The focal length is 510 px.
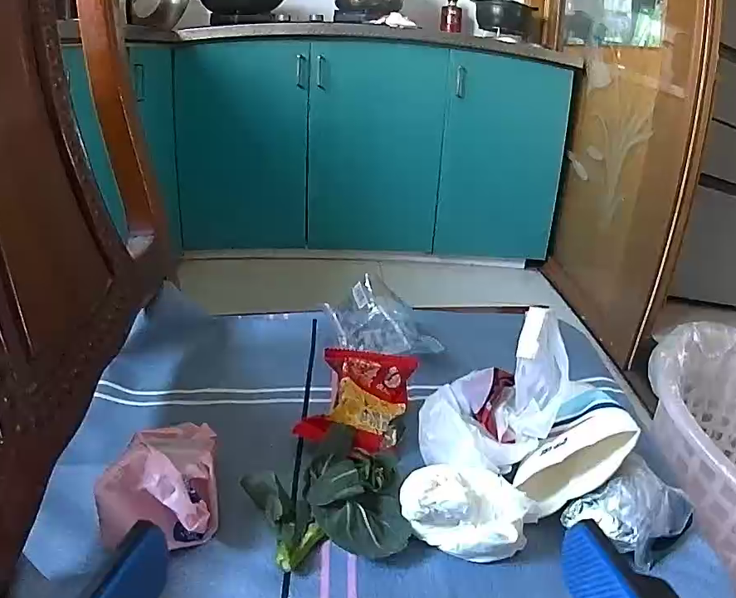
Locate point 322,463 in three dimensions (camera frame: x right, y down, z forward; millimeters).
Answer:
(-28, 99, 296)

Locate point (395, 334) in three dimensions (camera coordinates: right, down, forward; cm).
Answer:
(2.1, 2.8, 40.1)

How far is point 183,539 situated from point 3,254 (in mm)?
178

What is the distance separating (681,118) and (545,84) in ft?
1.897

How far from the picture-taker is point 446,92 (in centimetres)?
146.8

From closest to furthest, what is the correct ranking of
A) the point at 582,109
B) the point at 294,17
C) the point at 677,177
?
the point at 677,177
the point at 582,109
the point at 294,17

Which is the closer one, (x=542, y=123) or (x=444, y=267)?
(x=542, y=123)

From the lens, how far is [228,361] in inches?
16.21

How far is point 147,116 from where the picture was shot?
120.2 cm

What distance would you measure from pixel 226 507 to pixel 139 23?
5.649 feet

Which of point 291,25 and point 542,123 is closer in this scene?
point 291,25

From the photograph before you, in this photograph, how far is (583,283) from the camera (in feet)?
4.890

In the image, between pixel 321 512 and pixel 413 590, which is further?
pixel 321 512

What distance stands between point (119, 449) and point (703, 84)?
123.0 centimetres

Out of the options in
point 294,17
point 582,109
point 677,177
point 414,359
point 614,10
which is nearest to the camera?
point 414,359

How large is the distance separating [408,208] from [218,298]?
2.157ft

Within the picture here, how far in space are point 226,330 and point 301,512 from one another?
0.735ft

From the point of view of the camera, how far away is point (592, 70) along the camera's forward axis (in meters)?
1.394

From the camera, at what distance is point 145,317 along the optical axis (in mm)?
412

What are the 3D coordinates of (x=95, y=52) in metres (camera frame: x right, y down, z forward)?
(-0.217, -0.212, 0.341)

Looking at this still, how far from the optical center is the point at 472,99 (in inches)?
58.24

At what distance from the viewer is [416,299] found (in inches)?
58.69

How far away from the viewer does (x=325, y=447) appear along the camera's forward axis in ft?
0.992
